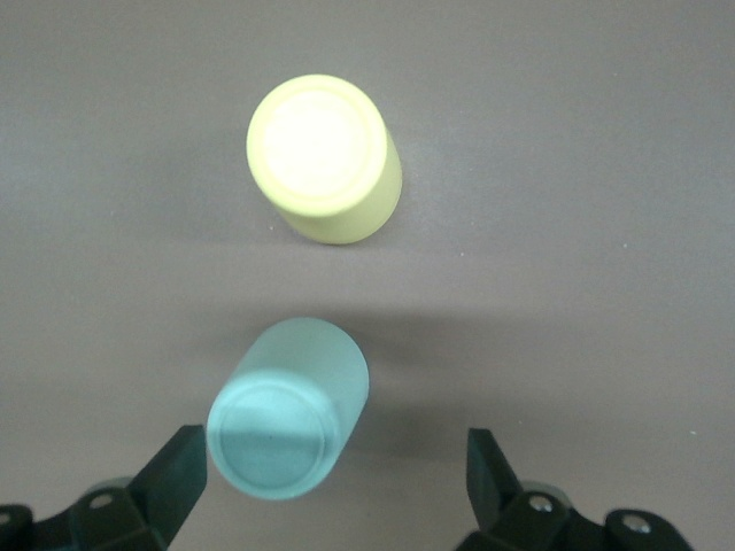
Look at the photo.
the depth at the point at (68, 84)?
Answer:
about 25.5 cm
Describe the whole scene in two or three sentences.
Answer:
A camera looks down at a plain gray surface with two cups standing upside down on it. The pale yellow-green cup is farther away and brightly lit on its base, while the light blue one is nearer and casts a soft shadow. The two black fingers of a gripper reach in from the bottom left and bottom right.
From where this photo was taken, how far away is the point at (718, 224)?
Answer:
about 25.1 cm
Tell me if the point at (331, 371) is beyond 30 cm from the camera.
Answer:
no
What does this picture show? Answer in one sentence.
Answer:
Two upside-down plastic cups, one pale yellow-green and one light blue, sit on a plain gray surface in front of a black gripper.
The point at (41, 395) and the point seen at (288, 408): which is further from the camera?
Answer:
the point at (41, 395)
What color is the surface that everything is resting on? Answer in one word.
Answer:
Gray
